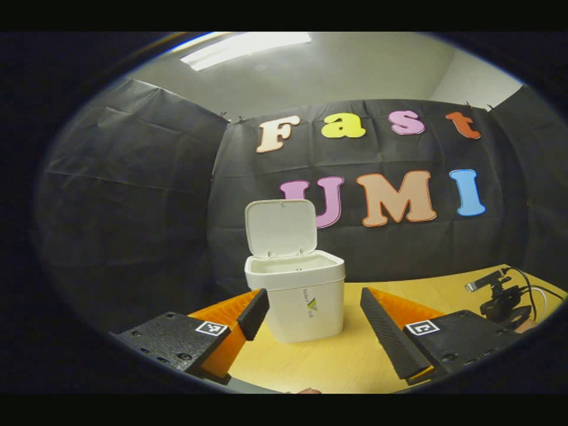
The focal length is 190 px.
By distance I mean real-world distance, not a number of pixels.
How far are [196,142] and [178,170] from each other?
0.23m

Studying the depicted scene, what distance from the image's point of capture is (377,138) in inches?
29.07

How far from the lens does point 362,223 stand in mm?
770

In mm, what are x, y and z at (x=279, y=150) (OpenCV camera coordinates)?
(-33, -376, 948)

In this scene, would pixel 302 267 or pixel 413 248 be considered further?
pixel 413 248

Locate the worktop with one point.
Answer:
(352, 361)

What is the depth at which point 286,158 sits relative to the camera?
0.93 m

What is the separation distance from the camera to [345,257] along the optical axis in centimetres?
81.7

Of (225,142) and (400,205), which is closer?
(400,205)

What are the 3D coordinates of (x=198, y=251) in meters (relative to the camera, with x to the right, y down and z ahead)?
(-0.486, 0.235, 0.953)

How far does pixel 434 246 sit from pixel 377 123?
0.74m

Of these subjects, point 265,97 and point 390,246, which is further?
point 265,97

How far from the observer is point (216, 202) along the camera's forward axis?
105.0 centimetres

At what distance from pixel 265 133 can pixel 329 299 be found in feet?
3.31

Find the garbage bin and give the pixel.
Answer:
(302, 302)

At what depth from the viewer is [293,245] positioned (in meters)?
0.51

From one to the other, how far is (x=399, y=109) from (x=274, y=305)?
43.98 inches

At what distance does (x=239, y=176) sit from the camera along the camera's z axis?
1031 millimetres

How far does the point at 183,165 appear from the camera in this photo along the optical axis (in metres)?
0.86
